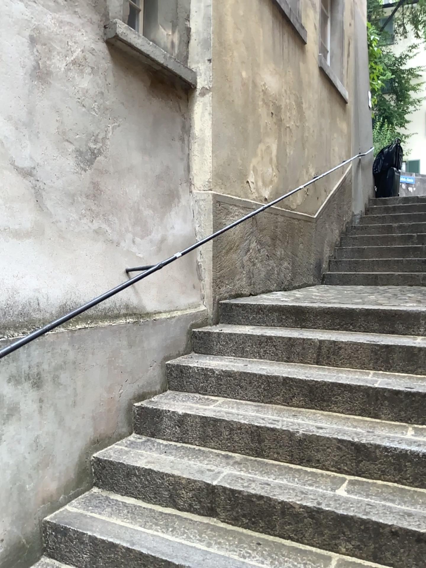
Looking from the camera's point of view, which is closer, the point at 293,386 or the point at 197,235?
the point at 293,386

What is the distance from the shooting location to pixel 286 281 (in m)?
4.41

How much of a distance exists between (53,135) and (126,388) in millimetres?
1321

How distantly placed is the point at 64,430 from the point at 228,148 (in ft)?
7.56

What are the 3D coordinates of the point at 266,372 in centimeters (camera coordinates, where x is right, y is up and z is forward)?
(29, -51, 252)

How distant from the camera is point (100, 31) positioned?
2586 millimetres

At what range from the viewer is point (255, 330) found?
2.88 metres

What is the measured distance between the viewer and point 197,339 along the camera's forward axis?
9.86ft

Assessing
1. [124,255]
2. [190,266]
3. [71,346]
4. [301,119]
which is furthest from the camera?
[301,119]

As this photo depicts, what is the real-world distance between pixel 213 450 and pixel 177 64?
8.04 ft

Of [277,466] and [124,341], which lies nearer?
[277,466]

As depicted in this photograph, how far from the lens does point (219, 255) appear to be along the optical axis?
3.33 meters

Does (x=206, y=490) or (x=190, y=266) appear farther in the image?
(x=190, y=266)

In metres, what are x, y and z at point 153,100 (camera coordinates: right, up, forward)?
(-0.37, 1.13, 2.99)

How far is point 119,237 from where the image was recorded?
2.60 metres

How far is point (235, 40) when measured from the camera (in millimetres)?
3633

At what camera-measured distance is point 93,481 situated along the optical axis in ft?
7.28

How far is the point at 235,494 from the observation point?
1908 mm

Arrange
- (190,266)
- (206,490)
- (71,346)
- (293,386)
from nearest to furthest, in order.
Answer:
1. (206,490)
2. (71,346)
3. (293,386)
4. (190,266)

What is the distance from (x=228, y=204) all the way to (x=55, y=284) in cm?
170

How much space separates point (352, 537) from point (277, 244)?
283cm

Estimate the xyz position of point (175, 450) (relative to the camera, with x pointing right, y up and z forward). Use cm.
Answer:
(-18, -83, 227)

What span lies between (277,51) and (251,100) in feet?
2.92
